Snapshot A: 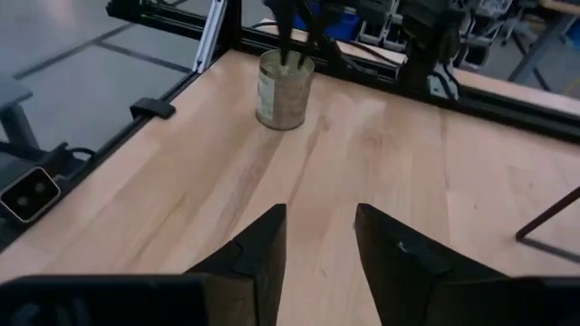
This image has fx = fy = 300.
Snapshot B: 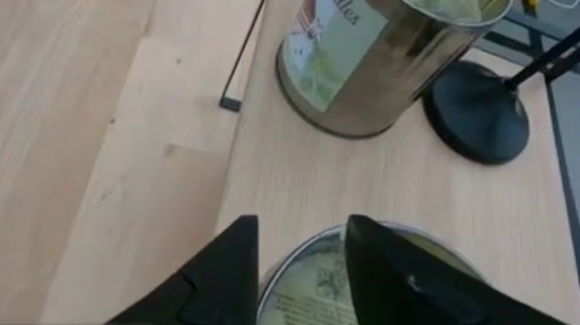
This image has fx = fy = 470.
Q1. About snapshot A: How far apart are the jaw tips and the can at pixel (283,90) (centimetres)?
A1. about 30.9 centimeters

